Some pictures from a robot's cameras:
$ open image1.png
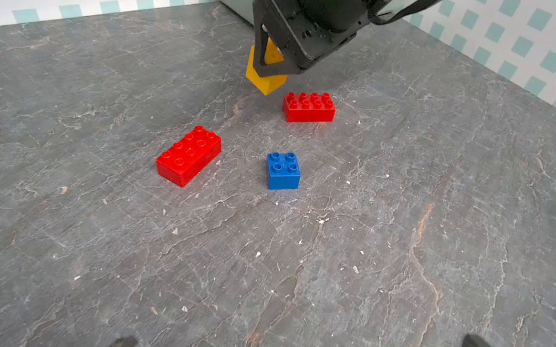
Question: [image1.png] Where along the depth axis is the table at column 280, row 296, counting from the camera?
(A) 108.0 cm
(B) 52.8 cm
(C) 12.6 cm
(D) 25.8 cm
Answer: D

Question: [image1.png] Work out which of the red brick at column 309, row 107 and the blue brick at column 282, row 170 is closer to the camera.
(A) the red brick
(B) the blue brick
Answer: B

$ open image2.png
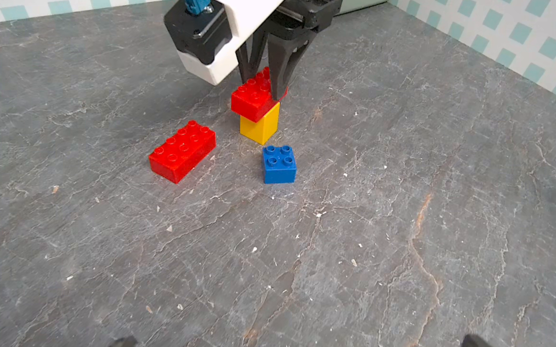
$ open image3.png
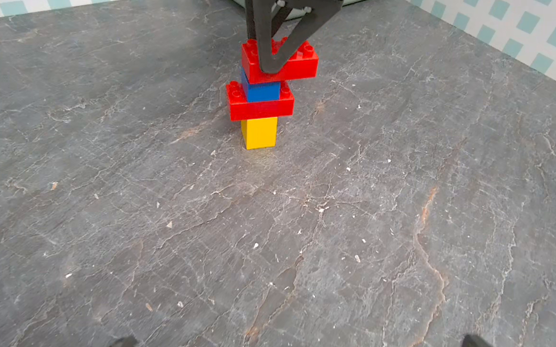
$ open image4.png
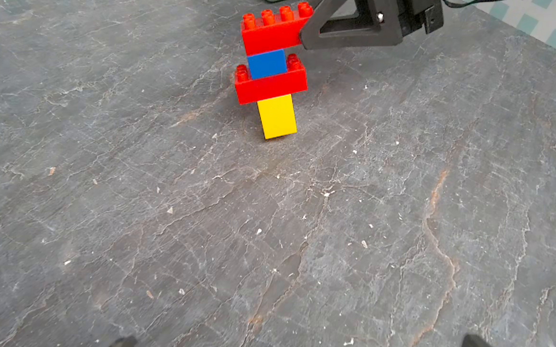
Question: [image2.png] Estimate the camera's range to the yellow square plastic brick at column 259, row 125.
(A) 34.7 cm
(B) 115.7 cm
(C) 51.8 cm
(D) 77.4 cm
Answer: A

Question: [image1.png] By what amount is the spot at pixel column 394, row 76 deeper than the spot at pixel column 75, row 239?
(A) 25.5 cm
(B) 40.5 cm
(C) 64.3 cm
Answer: A

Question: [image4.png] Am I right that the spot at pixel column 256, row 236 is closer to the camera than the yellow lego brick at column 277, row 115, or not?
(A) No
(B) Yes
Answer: B

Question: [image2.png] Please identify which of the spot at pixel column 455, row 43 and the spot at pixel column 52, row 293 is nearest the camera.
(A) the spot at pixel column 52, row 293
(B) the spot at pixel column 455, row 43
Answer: A

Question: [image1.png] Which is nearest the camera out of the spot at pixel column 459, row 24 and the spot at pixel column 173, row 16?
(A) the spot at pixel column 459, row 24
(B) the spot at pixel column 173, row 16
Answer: B

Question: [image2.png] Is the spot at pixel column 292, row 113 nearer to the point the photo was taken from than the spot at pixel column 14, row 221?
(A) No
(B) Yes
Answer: A

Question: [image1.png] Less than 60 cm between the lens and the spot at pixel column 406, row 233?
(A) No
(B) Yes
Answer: B

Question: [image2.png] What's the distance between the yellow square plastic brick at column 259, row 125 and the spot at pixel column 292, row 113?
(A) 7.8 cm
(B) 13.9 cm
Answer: A

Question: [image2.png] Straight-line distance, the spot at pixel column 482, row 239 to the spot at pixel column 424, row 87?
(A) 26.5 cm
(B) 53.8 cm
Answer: A

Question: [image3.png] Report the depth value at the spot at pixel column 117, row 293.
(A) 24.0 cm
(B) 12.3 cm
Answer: A

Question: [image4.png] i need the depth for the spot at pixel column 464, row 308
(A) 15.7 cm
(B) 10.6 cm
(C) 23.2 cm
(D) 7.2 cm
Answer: C

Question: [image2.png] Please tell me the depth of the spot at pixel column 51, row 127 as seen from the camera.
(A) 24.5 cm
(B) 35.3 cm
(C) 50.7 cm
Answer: B

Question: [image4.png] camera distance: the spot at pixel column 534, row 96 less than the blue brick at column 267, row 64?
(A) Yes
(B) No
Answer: B

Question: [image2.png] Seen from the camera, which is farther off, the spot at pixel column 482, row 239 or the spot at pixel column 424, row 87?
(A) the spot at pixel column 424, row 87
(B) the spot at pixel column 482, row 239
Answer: A

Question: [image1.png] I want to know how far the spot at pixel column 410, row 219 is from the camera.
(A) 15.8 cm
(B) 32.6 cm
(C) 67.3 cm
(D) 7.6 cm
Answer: B

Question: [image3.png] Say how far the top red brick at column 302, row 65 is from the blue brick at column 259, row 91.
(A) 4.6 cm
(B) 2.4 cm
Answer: A

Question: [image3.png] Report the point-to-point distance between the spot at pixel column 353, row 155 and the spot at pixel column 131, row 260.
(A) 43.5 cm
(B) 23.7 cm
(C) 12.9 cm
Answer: B

